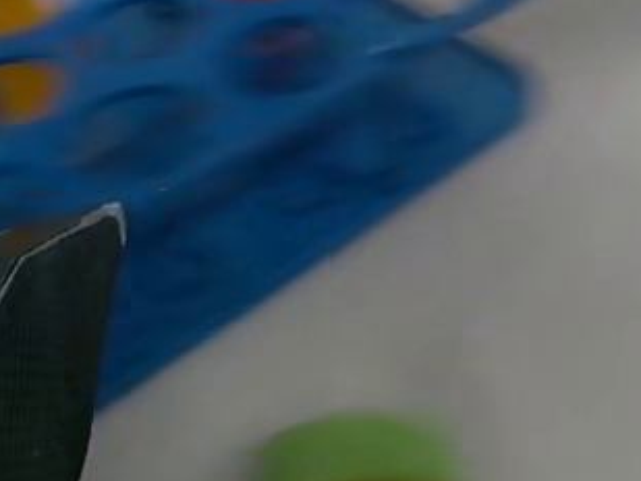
Are the camera and point 189,301 less than 400 millimeters apart? Write 1 for yes and 0 for no. Answer: 1
Let me check the distance from point 465,166 to point 272,336. Answer: ~65 millimeters.
Is the green cap at 359,461 at a shallower depth than point 465,166? Write 1 for yes and 0 for no. Answer: 1
Depth reading at point 571,106? Answer: ~207 millimeters.
Under 200 millimeters from the camera, point 88,303? Write 1 for yes and 0 for no. Answer: 1
depth from camera for point 272,336 Answer: ~174 millimeters.
